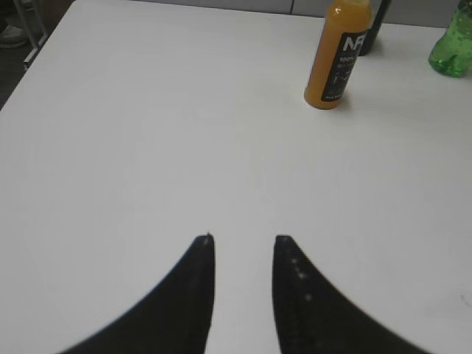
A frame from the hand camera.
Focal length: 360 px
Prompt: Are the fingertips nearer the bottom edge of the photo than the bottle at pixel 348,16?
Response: yes

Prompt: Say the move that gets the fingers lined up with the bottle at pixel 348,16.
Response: right by 112 mm, up by 86 mm

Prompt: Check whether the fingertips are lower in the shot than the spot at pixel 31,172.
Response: yes

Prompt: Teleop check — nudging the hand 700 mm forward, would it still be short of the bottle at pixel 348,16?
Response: no

